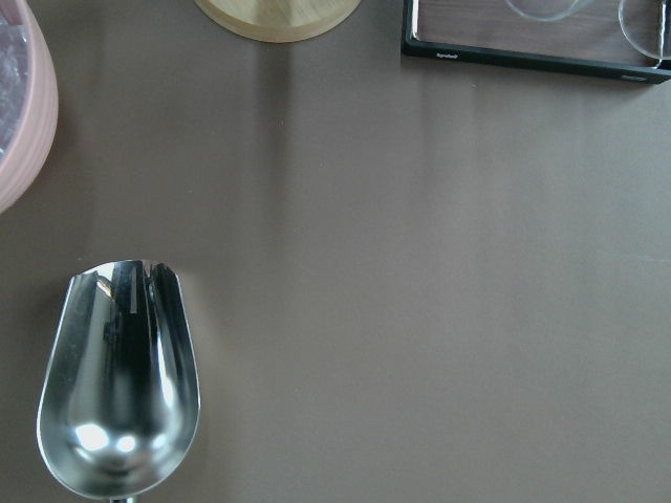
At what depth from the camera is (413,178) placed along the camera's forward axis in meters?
0.354

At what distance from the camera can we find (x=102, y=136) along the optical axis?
1.114 ft

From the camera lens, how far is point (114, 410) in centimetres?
30.1

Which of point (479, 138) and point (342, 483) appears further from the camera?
point (479, 138)

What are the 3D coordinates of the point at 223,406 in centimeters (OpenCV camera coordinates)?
(-7.7, 10.7, 33.2)

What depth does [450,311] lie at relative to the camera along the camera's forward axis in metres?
0.349

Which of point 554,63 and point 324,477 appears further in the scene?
point 554,63

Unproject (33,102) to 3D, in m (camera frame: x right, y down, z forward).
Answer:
(-0.156, -0.076, 0.247)

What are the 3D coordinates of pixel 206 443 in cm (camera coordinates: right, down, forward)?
(-8.9, 13.2, 32.9)

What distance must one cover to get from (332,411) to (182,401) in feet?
0.331

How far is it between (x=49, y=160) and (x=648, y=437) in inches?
18.52

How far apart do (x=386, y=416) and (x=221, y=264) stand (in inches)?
6.18

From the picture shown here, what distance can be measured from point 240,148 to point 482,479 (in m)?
0.291

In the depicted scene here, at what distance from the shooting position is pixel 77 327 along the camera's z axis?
1.000ft

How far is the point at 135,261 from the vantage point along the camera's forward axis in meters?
0.330

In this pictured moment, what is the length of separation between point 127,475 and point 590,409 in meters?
0.318

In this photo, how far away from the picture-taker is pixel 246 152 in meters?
0.346

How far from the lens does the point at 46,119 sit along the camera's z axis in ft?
0.891

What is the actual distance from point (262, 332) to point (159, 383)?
0.239 ft

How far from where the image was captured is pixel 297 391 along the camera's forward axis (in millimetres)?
337
